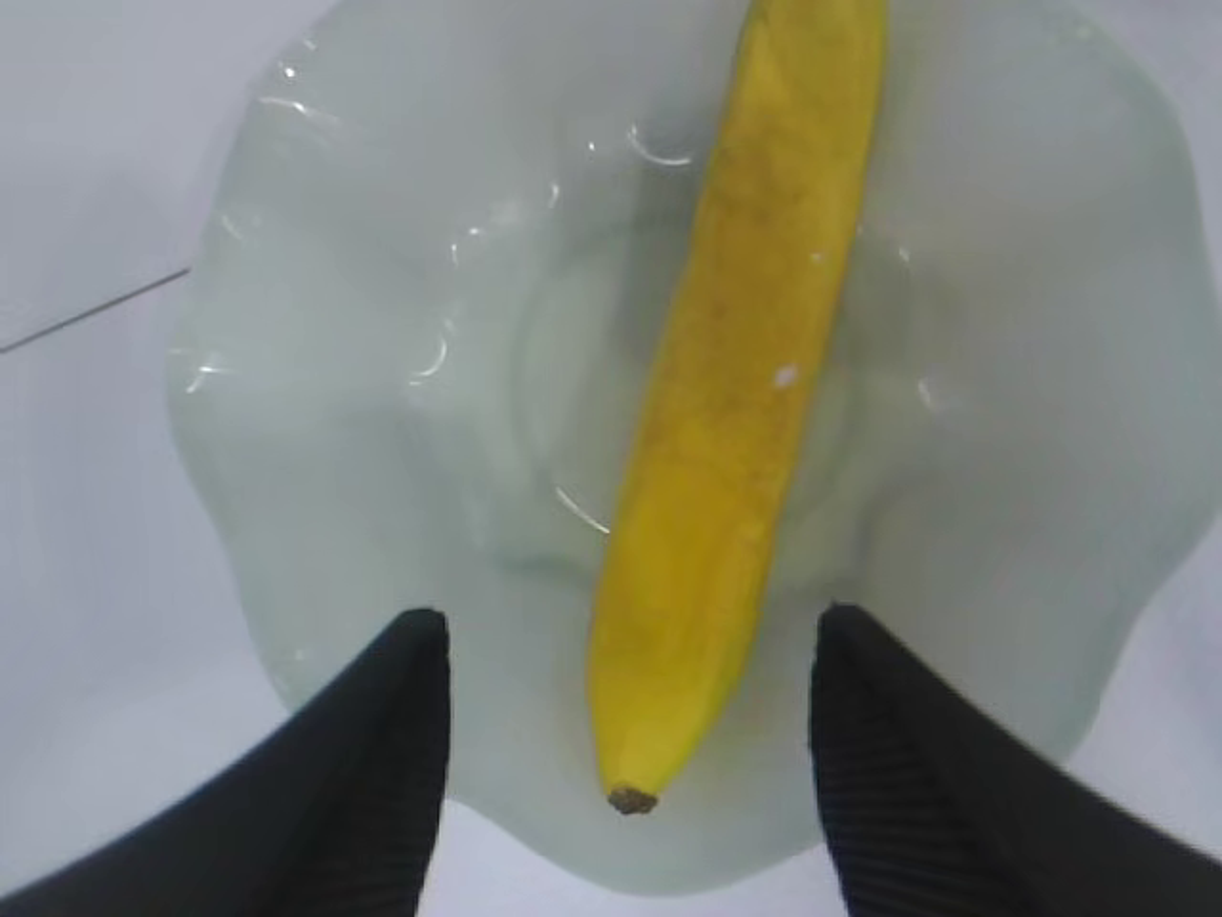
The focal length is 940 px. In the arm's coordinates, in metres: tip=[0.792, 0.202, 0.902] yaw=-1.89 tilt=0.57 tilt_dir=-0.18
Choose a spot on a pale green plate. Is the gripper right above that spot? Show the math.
Pale green plate: at (346, 287)
Where the gripper would land: (651, 655)
Error right in the image ≈ -0.079 m
Error up in the image ≈ 0.087 m
Image right, in the arm's axes = (cos(yaw), sin(yaw)) = (cos(-1.89), sin(-1.89)) = (-0.314, -0.949)
Image up, in the arm's axes = (-sin(yaw), cos(yaw)) = (0.949, -0.314)
Move = error right × image right + error up × image up = -0.079 × (-0.314, -0.949) + 0.087 × (0.949, -0.314) = (0.107, 0.048) m
Goal = tip + move = (0.792, 0.202) + (0.107, 0.048) = (0.899, 0.250) m
Distance to move = √(0.107² + 0.048²) = 0.117 m
Lined up (within 0.02 m)? 0.117 ≥ 0.02, so no
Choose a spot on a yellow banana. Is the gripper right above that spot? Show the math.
Yellow banana: at (737, 421)
Where the gripper would land: (651, 655)
Error right in the image ≈ 0.017 m
Error up in the image ≈ 0.047 m
Image right, in the arm's axes = (cos(yaw), sin(yaw)) = (cos(-1.89), sin(-1.89)) = (-0.314, -0.949)
Image up, in the arm's axes = (-sin(yaw), cos(yaw)) = (0.949, -0.314)
Move = error right × image right + error up × image up = 0.017 × (-0.314, -0.949) + 0.047 × (0.949, -0.314) = (0.039, -0.031) m
Goal = tip + move = (0.792, 0.202) + (0.039, -0.031) = (0.831, 0.171) m
Distance to move = √(0.039² + (-0.031)²) = 0.050 m
Lined up (within 0.02 m)? 0.050 ≥ 0.02, so no
